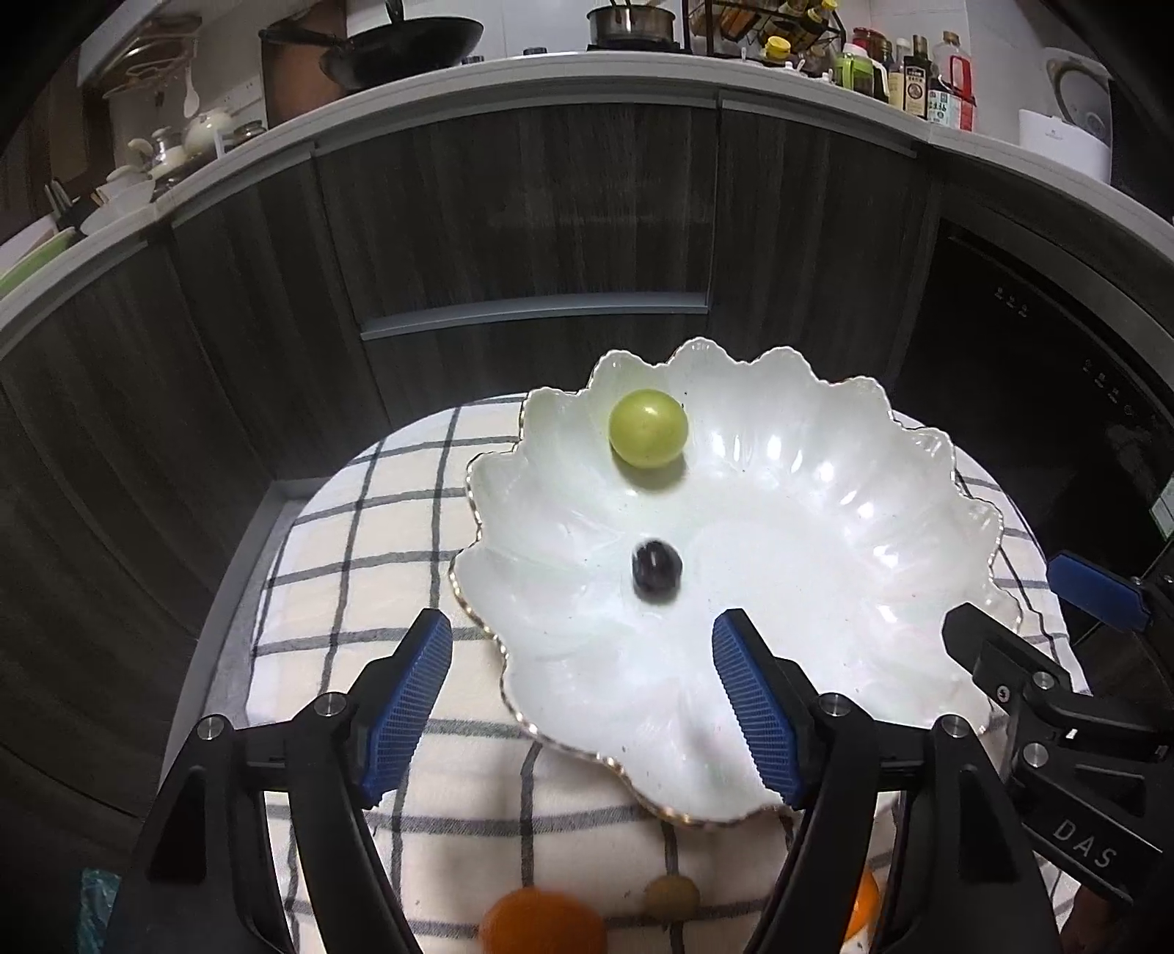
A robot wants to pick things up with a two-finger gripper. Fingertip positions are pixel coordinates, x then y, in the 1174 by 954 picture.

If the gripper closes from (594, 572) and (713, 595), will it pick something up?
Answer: Yes

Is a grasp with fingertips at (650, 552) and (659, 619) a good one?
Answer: Yes

